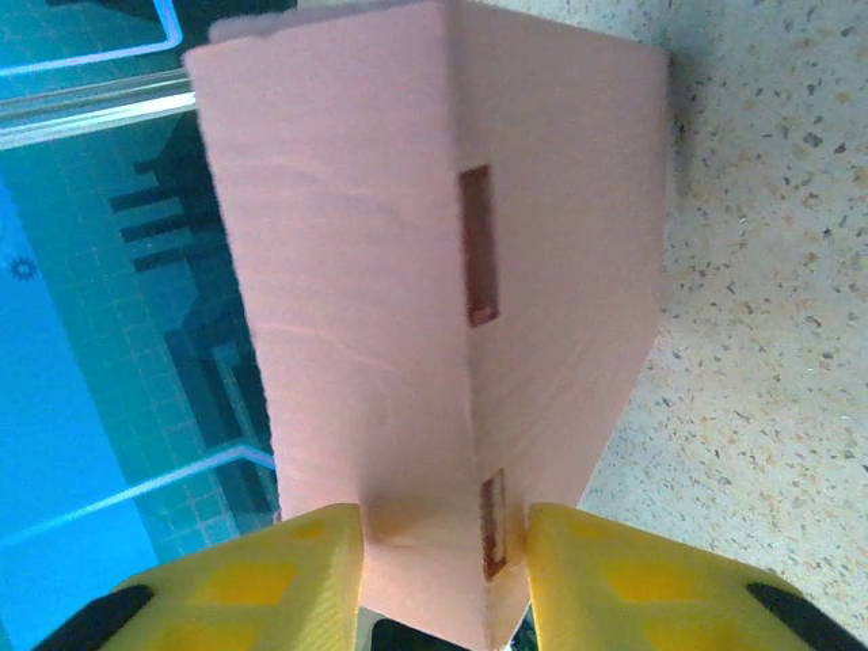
What's the z-distance of the paper box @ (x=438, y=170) from the camera in cm?
6.8 cm

how much do we shift the wrist sideways to center the fingers on the paper box
(Unit: cm)
left by 0.1 cm

In the gripper frame, how far must I translate up or down so I'm aligned with the paper box in cm?
up by 6.1 cm

